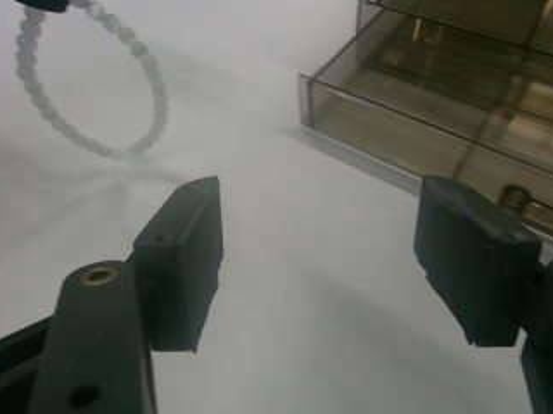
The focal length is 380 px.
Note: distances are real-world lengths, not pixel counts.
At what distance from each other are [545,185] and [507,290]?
0.085m

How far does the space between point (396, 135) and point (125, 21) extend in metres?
0.222

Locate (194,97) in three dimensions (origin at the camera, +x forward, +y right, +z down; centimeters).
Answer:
(21.8, -4.7, -6.3)

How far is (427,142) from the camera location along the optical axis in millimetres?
149

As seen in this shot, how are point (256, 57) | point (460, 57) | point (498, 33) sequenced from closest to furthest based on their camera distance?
point (498, 33)
point (460, 57)
point (256, 57)

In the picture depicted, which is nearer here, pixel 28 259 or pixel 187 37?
pixel 28 259

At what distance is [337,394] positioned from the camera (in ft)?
0.407

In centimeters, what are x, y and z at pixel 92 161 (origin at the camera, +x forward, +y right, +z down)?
(19.5, -9.3, -2.3)

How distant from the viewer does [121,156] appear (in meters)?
0.195

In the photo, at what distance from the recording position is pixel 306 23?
253 mm

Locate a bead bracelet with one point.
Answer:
(90, 85)

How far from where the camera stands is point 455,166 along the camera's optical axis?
150 millimetres

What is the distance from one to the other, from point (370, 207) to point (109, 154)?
134mm

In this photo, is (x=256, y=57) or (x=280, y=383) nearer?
(x=280, y=383)

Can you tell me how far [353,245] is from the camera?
155mm

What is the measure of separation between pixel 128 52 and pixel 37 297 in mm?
167

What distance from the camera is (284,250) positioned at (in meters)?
0.156

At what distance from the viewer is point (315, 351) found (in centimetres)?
13.3
